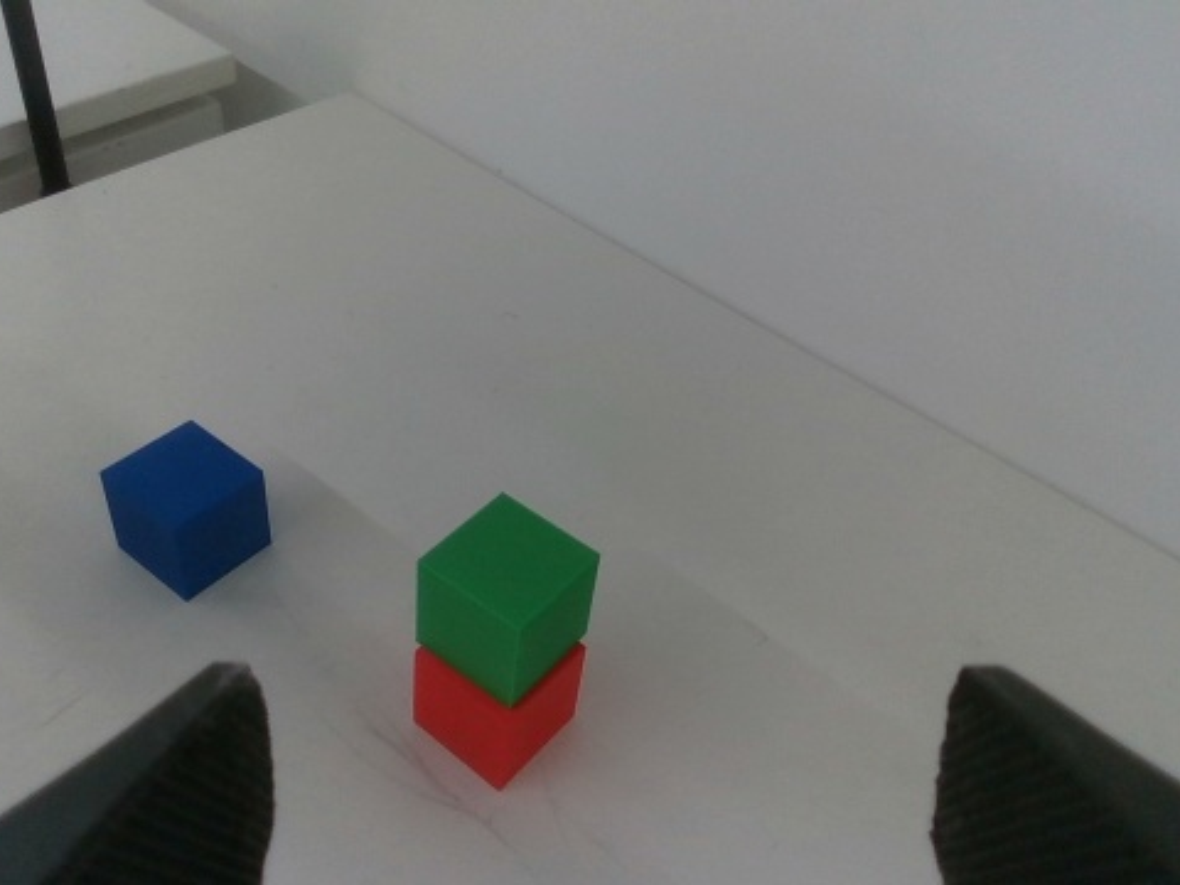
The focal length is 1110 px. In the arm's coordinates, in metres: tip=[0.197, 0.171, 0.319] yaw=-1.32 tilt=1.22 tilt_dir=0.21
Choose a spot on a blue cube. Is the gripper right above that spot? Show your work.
Blue cube: at (185, 487)
Spot straight below the gripper: below the image
Gap right in the image ≈ -0.147 m
Gap up in the image ≈ 0.298 m
Image right, in the arm's axes = (cos(yaw), sin(yaw)) = (cos(-1.32), sin(-1.32)) = (0.248, -0.969)
Image up, in the arm's axes = (-sin(yaw), cos(yaw)) = (0.969, 0.248)
Move = gap right * image right + gap up * image up = -0.147 * (0.248, -0.969) + 0.298 * (0.969, 0.248) = (0.252, 0.216) m
New position = tip + move = (0.197, 0.171) + (0.252, 0.216) = (0.449, 0.387) m
Length of the move = sqrt(0.252^2 + 0.216^2) = 0.332 m
Lined up (within 0.02 m)? 0.332 >= 0.02, so no
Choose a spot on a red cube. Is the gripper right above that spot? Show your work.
Red cube: at (490, 733)
Spot straight below the gripper: below the image
Gap right in the image ≈ -0.002 m
Gap up in the image ≈ 0.195 m
Image right, in the arm's axes = (cos(yaw), sin(yaw)) = (cos(-1.32), sin(-1.32)) = (0.248, -0.969)
Image up, in the arm's axes = (-sin(yaw), cos(yaw)) = (0.969, 0.248)
Move = gap right * image right + gap up * image up = -0.002 * (0.248, -0.969) + 0.195 * (0.969, 0.248) = (0.188, 0.050) m
New position = tip + move = (0.197, 0.171) + (0.188, 0.050) = (0.385, 0.221) m
Length of the move = sqrt(0.188^2 + 0.050^2) = 0.195 m
Lined up (within 0.02 m)? 0.195 >= 0.02, so no
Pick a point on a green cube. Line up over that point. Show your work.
Green cube: at (507, 576)
Spot straight below the gripper: below the image
Gap right in the image ≈ -0.003 m
Gap up in the image ≈ 0.210 m
Image right, in the arm's axes = (cos(yaw), sin(yaw)) = (cos(-1.32), sin(-1.32)) = (0.248, -0.969)
Image up, in the arm's axes = (-sin(yaw), cos(yaw)) = (0.969, 0.248)
Move = gap right * image right + gap up * image up = -0.003 * (0.248, -0.969) + 0.210 * (0.969, 0.248) = (0.203, 0.055) m
New position = tip + move = (0.197, 0.171) + (0.203, 0.055) = (0.400, 0.226) m
Length of the move = sqrt(0.203^2 + 0.055^2) = 0.210 m
Lined up to begin with (within 0.02 m)? 0.210 >= 0.02, so no
